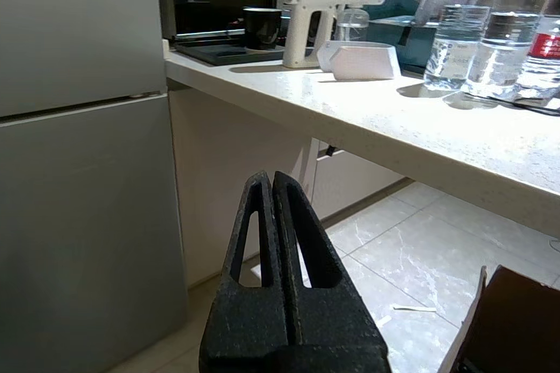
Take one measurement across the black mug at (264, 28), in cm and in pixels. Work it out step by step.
True size ≈ 8.0 cm
Opposite edges: (245, 28), (278, 28)
Size in the image = 278 − 245 = 33 px
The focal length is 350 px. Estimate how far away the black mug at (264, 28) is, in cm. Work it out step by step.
Distance from the camera = focal length × true size ÷ size in the image = 350 × 8.0 ÷ 33 = 84.8 cm
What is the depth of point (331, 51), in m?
0.707
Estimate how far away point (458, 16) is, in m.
0.565
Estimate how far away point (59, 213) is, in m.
0.737
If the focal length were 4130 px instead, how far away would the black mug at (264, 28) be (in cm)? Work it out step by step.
Distance from the camera = focal length × true size ÷ size in the image = 4130 × 8.0 ÷ 33 = 1001.2 cm
